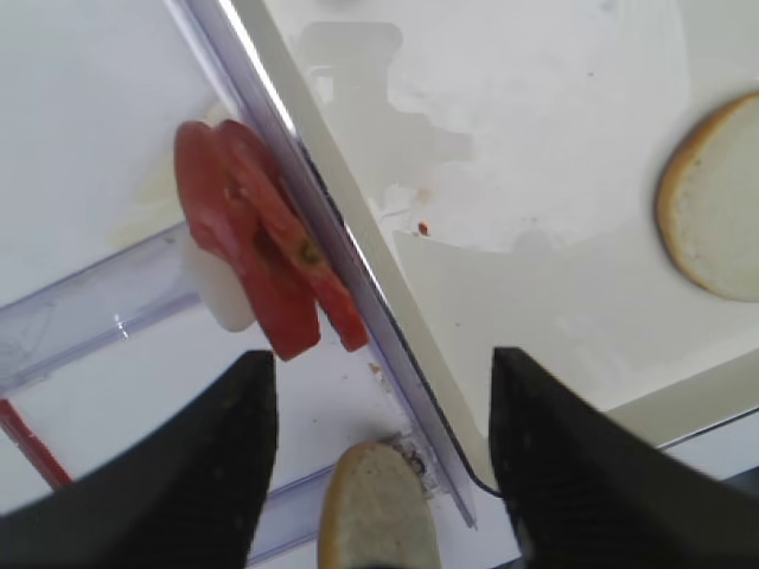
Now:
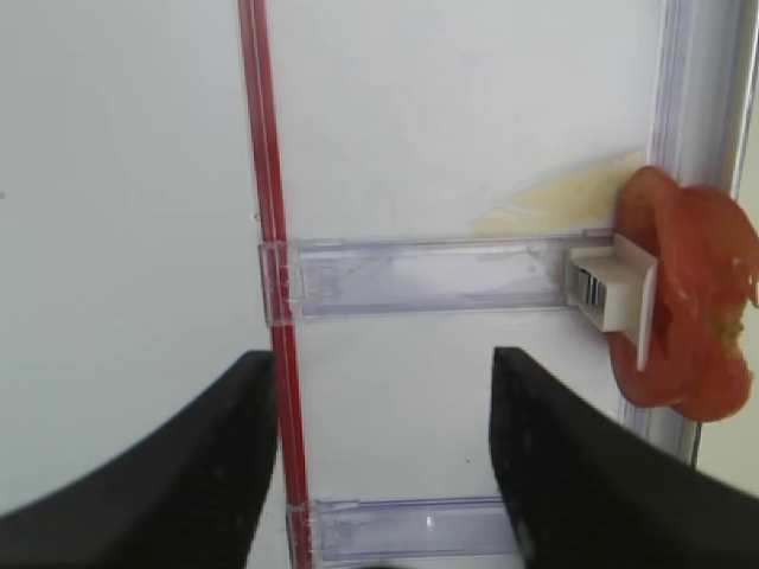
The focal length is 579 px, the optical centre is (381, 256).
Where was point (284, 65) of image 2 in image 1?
out of view
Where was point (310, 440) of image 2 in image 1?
hidden
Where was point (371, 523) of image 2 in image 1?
hidden
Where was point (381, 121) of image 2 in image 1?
out of view
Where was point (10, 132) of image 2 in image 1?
out of view
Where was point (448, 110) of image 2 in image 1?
[8, 146]
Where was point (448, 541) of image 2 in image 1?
[280, 535]
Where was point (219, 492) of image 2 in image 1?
on the gripper
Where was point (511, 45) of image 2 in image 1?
[24, 59]
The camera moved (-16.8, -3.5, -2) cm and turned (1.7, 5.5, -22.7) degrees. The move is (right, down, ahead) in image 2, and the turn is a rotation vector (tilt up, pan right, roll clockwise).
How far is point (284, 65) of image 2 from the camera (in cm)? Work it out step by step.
Match in image 1: out of view, so can't triangulate
Estimated depth ≈ 23.2 cm
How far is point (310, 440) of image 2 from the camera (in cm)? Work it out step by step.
Match in image 1: hidden, so can't triangulate
Estimated depth ≈ 28.8 cm
